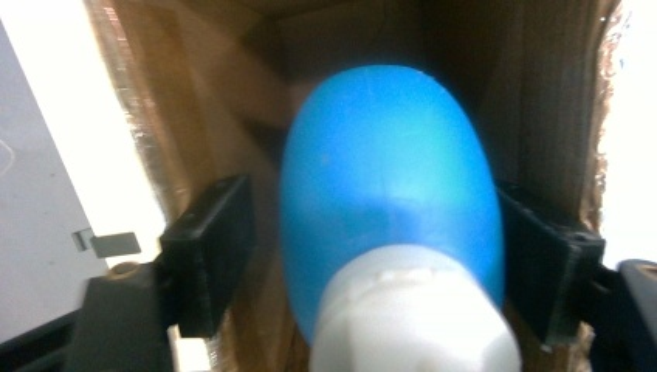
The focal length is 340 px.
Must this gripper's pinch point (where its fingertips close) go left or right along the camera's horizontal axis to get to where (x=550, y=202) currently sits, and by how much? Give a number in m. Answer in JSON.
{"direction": "right", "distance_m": 0.039}

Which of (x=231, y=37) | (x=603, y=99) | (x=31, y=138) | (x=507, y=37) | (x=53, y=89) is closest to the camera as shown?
(x=603, y=99)

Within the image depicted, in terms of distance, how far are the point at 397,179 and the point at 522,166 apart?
0.132ft

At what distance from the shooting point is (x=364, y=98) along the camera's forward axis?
74 mm

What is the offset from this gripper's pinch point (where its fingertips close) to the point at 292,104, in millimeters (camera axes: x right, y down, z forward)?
(-34, -62, 109)

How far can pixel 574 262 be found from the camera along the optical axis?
0.061 meters

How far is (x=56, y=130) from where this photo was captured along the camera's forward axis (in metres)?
0.275

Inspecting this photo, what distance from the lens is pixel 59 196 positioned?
1040 mm

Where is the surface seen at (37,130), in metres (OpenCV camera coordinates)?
(-0.852, -0.162, 0.977)

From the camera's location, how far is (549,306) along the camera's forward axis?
0.066 m

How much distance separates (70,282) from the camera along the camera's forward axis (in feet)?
3.749

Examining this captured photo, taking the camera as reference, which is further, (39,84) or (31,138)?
(31,138)

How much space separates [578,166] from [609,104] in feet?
0.044

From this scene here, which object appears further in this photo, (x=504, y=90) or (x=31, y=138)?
(x=31, y=138)

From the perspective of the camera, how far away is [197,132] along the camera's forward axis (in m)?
0.096

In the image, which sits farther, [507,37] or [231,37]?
[231,37]

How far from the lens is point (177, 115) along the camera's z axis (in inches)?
3.44

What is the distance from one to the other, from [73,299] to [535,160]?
1.493 meters

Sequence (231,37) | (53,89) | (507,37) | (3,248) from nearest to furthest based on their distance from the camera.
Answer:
(507,37)
(231,37)
(53,89)
(3,248)

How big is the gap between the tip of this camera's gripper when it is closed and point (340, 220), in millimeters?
49

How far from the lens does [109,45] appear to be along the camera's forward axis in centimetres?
7.0

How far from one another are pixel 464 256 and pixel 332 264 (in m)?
0.026

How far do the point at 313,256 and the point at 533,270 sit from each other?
46 millimetres

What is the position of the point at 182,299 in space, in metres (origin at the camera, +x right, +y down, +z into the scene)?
(-0.030, 0.023, 0.068)

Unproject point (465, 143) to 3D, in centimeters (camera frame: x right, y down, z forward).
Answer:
(3.0, -0.9, 7.3)

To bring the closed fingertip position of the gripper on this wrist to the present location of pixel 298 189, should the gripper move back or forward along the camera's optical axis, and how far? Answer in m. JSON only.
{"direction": "back", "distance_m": 0.041}
